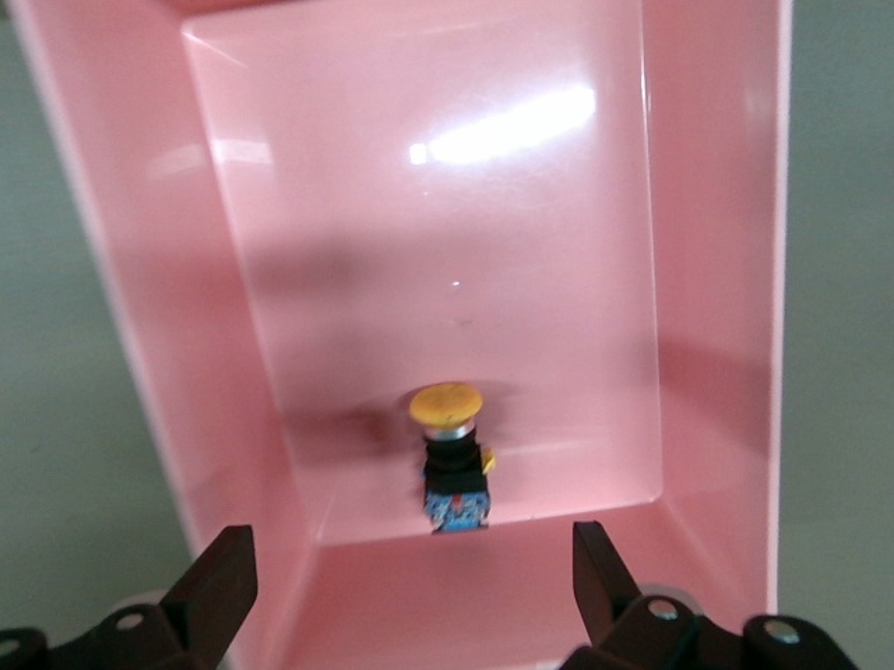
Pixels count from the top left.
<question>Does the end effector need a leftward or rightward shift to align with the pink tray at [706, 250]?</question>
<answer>right</answer>
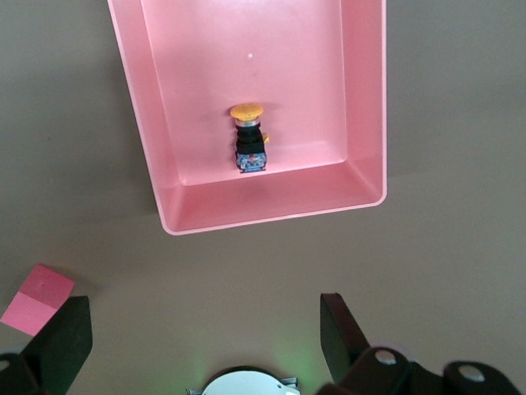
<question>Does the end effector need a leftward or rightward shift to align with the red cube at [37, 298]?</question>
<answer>left</answer>
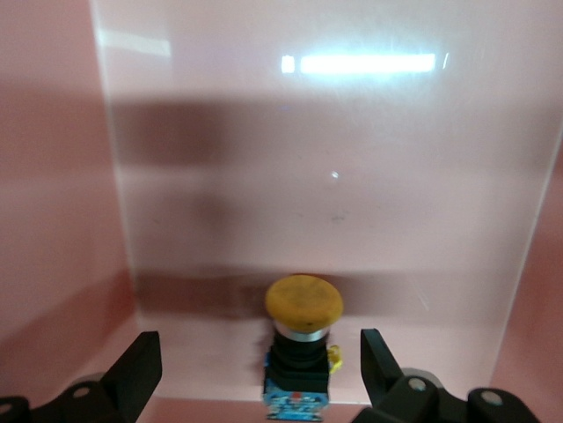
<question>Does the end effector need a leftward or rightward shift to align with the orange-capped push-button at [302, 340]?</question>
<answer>right</answer>
